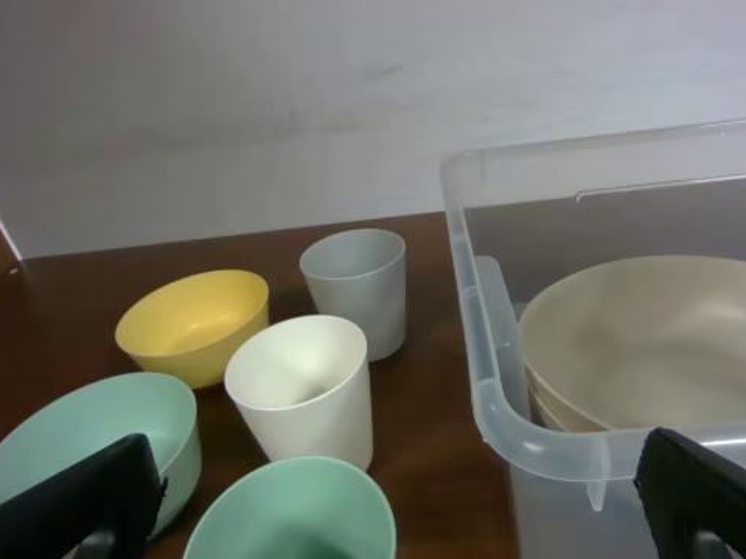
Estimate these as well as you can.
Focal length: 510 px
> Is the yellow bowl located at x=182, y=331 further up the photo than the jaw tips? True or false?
true
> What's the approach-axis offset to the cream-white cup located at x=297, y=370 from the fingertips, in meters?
0.18 m
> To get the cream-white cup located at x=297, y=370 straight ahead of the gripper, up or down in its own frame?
down
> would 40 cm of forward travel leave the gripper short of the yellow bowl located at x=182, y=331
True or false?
false
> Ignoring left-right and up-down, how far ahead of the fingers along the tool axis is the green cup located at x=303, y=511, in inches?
3 in
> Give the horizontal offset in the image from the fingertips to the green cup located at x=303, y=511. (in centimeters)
4 cm to the left
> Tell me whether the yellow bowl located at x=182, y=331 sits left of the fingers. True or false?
true
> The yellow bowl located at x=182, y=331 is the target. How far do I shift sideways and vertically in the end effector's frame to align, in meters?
0.20 m to the left and 0.16 m down
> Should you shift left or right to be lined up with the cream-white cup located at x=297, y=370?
left
